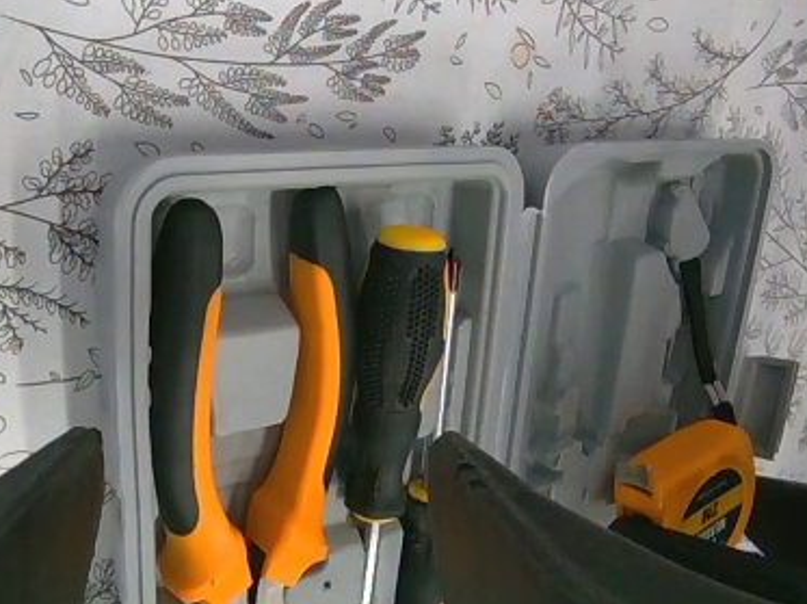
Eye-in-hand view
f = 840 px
Is the pliers at column 206, row 572 neither right of the centre nor in the exact middle of the photo?
a: no b: yes
b
After an up-down flip of the picture, where would the screwdriver at column 399, row 312 sit relative to the pliers at column 206, row 572: right or left?
a: left b: right
b
